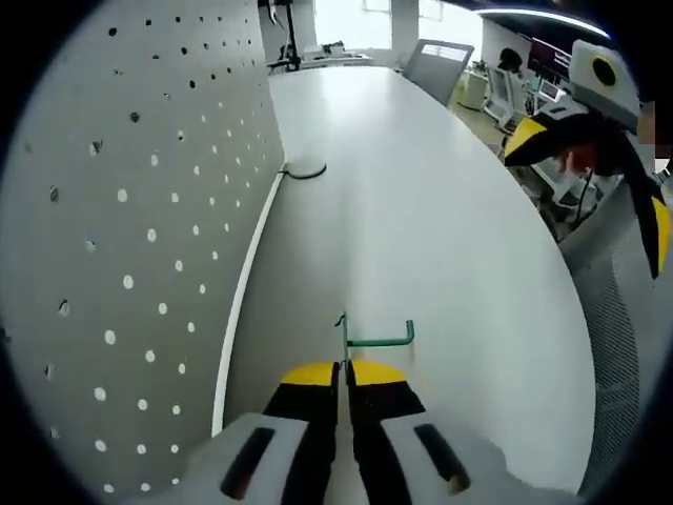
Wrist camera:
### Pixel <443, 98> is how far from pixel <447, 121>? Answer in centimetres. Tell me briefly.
The Euclidean distance from pixel <447, 121> to pixel <443, 98> measures 41.6 centimetres.

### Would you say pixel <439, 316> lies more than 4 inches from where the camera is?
Yes

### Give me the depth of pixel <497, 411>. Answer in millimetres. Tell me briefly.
The z-distance from the camera to pixel <497, 411> is 100 millimetres.

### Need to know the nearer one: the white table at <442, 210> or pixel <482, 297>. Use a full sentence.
Between the white table at <442, 210> and pixel <482, 297>, the one that comes first in depth is pixel <482, 297>.

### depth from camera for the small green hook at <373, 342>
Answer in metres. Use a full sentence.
The distance between the lens and the small green hook at <373, 342> is 0.145 metres.

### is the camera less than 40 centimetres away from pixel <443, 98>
No

